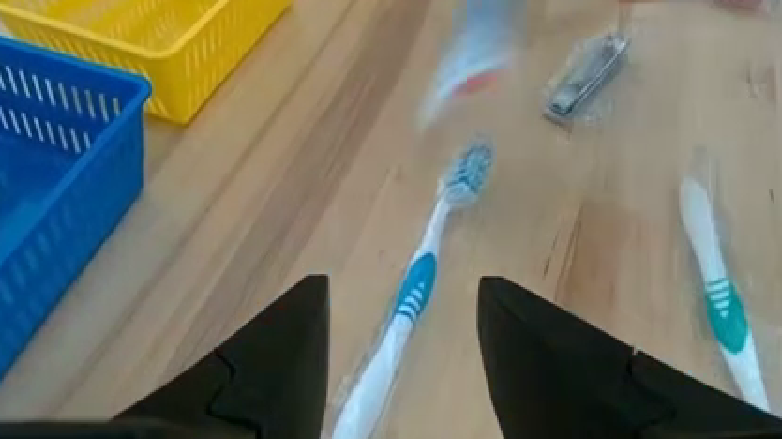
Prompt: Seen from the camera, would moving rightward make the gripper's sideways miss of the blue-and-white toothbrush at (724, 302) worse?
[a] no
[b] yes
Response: a

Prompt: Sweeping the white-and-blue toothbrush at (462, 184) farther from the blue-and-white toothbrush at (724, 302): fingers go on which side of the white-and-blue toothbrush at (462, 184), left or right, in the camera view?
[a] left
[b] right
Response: b

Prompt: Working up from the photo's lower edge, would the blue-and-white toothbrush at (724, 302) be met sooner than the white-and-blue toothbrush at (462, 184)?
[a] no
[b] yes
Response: b

